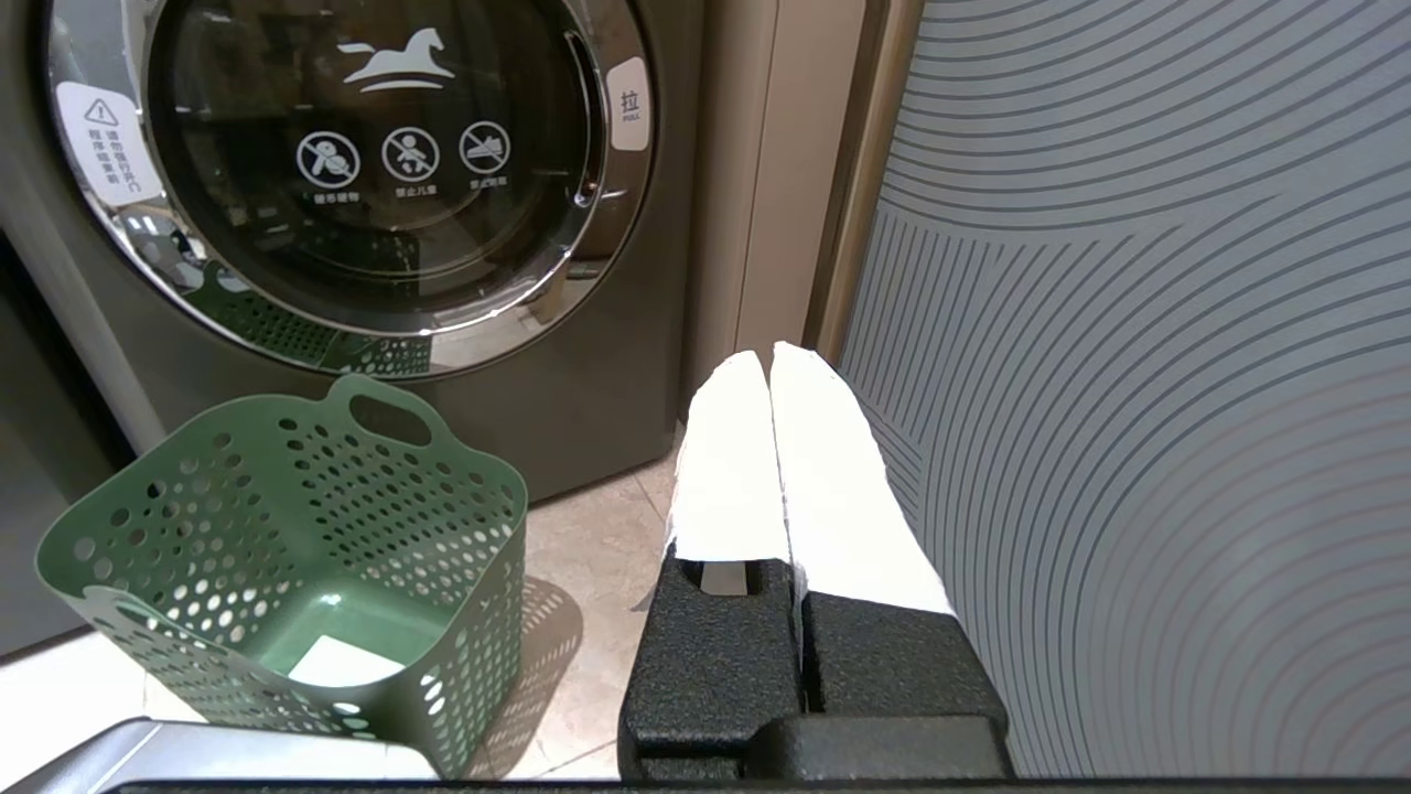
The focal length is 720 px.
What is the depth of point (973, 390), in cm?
54.7
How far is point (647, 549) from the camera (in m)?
1.06
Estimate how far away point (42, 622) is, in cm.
85.9
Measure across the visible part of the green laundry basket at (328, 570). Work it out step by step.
Actual span ≈ 45.5 cm
Endpoints: (159, 445), (504, 700)
Span in the image = √((504 − 159)² + (700 − 445)²) = 429 px
